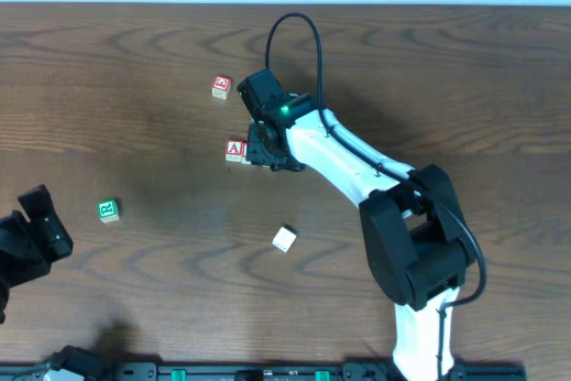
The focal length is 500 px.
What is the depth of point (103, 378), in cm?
69.4
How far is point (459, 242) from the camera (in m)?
0.52
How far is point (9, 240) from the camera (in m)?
0.42
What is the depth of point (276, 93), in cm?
72.3
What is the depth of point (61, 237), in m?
0.45
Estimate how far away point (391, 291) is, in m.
0.53
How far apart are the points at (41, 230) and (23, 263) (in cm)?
3.2
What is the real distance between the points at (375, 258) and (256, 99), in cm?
31.3
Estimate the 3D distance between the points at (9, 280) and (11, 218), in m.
0.05
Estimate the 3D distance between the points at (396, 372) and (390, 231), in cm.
31.2
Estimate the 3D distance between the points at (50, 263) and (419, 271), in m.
0.35
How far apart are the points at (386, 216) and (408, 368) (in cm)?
28.3
